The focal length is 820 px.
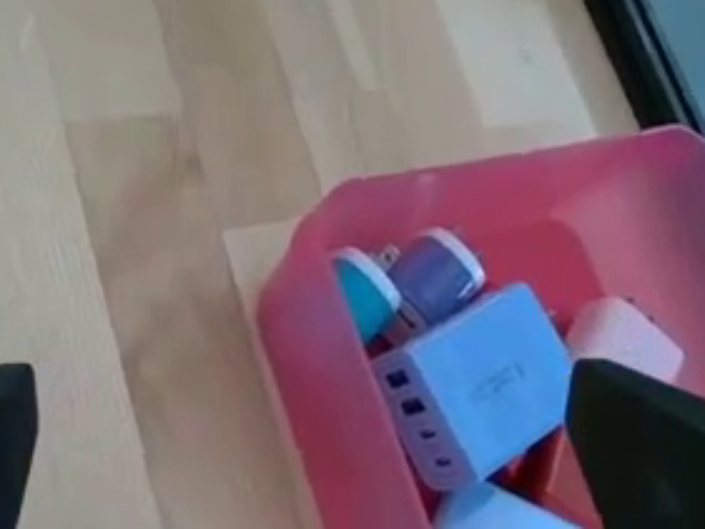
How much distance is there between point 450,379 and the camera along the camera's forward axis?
0.821 feet

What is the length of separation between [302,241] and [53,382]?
89mm

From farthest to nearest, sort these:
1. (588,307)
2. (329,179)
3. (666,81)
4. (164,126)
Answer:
(666,81) > (588,307) > (329,179) > (164,126)

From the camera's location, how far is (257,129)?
315 mm

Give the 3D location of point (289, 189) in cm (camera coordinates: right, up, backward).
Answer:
(-2.5, 2.9, -31.2)

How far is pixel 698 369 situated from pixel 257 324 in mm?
188

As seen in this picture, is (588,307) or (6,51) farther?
(588,307)

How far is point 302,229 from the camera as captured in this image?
242 mm

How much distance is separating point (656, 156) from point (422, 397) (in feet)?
0.503

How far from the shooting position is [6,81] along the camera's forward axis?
26.9 cm

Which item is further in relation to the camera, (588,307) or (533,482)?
(588,307)

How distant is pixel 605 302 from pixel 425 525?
6.26 inches

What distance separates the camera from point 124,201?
276mm

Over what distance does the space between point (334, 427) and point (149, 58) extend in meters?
0.155

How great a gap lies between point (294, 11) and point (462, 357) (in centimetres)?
17.3

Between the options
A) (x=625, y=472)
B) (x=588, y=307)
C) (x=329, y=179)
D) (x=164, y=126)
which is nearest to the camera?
(x=625, y=472)

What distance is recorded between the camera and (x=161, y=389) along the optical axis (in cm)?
26.0

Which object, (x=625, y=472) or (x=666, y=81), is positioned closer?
(x=625, y=472)

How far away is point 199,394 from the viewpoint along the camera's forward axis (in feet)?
0.875

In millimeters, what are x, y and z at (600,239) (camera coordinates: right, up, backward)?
(107, 11, -377)

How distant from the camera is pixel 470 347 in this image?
0.845 ft

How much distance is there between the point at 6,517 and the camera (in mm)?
91

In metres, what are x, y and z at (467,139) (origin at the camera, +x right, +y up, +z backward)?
(0.049, 0.055, -0.370)
